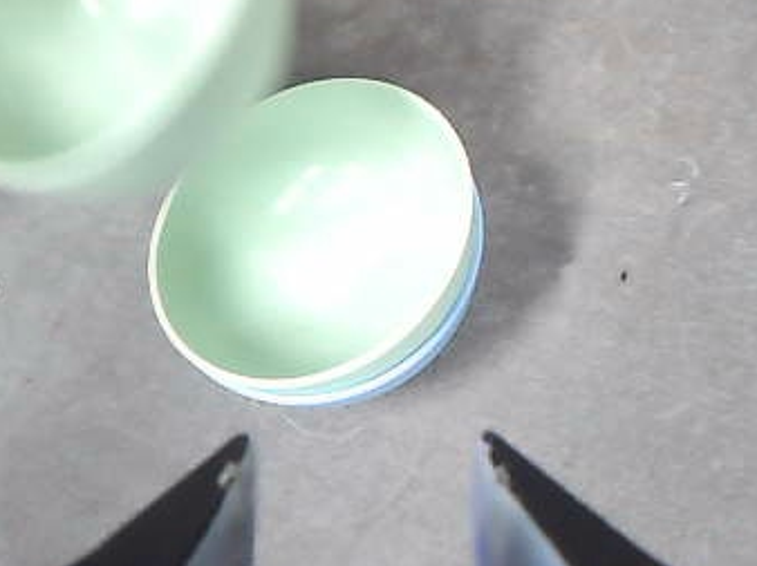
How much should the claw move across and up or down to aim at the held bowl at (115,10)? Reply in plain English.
11.5 cm left and 1.3 cm up, then it's aligned.
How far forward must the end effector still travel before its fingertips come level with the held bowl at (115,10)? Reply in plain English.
36.3 cm forward.
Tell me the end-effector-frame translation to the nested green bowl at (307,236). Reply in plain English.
In the end effector's own frame, reaching the nested green bowl at (307,236) takes a move of 2.5 cm left, 7.3 cm down and 29.4 cm forward.
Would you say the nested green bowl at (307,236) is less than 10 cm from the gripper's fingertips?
no
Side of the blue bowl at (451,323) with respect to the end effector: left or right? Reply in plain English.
From what I can see, right.
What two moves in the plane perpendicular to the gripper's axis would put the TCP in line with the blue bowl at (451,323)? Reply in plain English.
In gripper coordinates, pointing the fingers straight at the blue bowl at (451,323) calls for a shift of 3.2 cm right and 8.6 cm down.
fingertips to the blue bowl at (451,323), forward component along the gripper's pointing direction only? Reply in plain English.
About 23.1 cm, forward only.
